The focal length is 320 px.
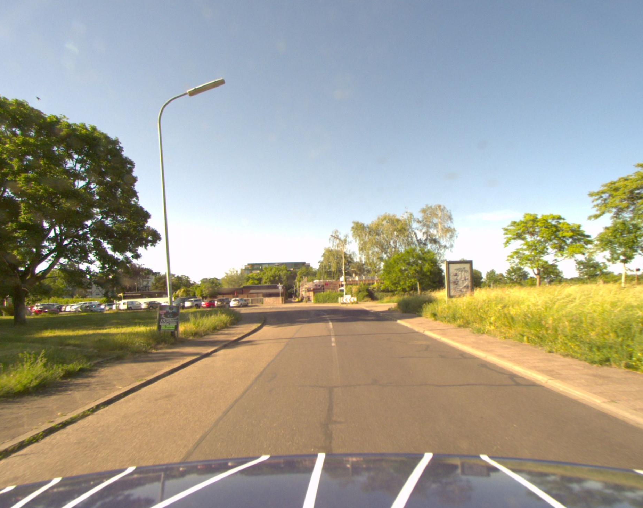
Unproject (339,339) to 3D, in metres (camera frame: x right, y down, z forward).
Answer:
(0.65, 3.06, 10.92)

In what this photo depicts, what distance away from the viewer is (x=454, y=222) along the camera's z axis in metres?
45.3

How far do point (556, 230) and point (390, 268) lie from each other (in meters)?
20.0

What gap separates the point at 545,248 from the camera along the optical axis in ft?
134

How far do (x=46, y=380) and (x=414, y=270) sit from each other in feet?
110

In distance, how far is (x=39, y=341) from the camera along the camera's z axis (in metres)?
12.3

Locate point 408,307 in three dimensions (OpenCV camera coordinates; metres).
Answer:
(5.95, 3.68, 21.20)

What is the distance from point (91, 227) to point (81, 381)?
22.1 meters

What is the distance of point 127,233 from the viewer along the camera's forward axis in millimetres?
21048

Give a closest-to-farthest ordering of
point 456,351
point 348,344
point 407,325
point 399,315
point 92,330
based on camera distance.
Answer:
point 456,351
point 348,344
point 407,325
point 92,330
point 399,315

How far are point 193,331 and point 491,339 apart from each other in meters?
10.8

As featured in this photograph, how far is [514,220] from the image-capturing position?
43.6m

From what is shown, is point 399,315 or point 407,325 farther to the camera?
point 399,315

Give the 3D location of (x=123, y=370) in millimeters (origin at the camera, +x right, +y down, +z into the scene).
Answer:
(-4681, 2758, 7179)

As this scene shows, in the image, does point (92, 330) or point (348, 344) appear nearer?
point (348, 344)

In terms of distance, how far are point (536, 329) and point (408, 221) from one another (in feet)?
125

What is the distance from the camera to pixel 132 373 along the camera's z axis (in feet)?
22.7

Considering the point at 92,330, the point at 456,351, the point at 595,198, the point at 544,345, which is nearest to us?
the point at 544,345

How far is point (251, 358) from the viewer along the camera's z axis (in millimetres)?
8292

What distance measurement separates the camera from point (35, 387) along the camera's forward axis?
5308mm

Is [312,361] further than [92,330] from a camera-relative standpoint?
No

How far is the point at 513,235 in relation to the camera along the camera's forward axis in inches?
1686

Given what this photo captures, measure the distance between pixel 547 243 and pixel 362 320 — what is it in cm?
3677
